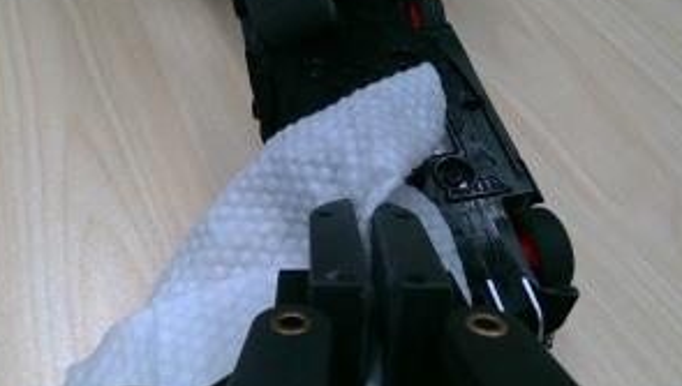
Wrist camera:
How far is the white wipe seen at (283,229) from where the picture was taken? In mm, please.
=> 101 millimeters
How far from point (190,45) is the white wipe seen at (283,229)? In mm, please.
=> 130 millimeters
I want to know how far point (190,45) is from the camera. In mm, please.
=> 201 millimeters
Point (15,88) is it farther from camera than point (260,114)? Yes or no?
=> Yes
From this vantage point, how far off is point (322,236)? In mm, please.
=> 85 millimeters
Has point (592,204) got more than 90 millimeters of space between it and the camera? Yes or no?
=> Yes
Tell me if point (21,303) is beyond 99 millimeters from the camera. Yes or no?
=> Yes
